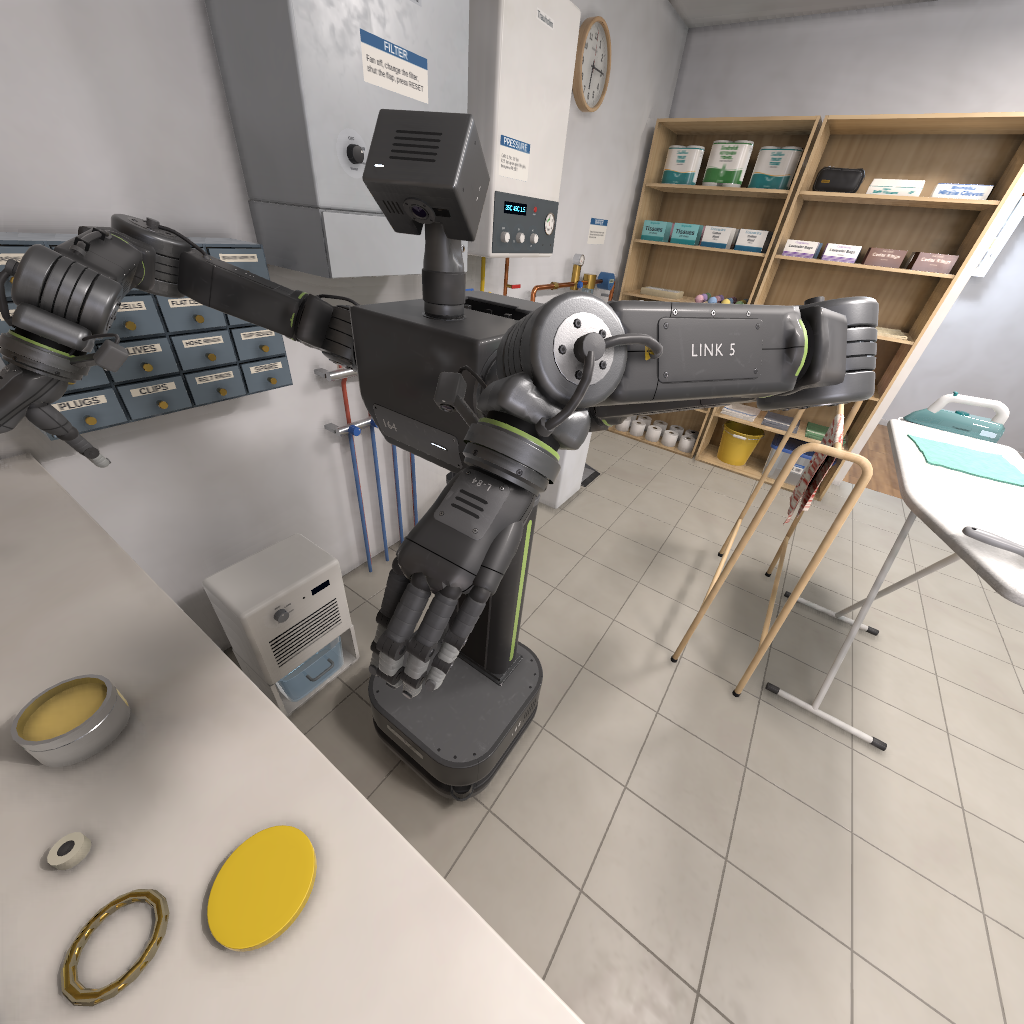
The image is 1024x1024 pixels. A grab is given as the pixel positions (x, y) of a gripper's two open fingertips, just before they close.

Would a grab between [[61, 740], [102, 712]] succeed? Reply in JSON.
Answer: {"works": false, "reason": "too_narrow"}

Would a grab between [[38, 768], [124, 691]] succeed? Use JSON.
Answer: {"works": true}

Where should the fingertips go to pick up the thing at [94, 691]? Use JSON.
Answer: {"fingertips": [[29, 762], [129, 694]]}

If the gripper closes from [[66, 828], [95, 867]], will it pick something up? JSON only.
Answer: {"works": true}

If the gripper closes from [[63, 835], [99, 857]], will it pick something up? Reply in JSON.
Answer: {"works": true}

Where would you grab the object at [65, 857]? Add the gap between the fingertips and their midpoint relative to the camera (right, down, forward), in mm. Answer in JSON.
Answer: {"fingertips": [[42, 884], [102, 825]], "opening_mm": 47, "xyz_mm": [-407, 317, 387]}

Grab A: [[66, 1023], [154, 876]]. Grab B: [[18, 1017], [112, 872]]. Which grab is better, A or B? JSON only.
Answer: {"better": "A", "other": "slips"}

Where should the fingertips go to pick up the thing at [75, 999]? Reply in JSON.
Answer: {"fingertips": [[78, 1021], [153, 878]]}

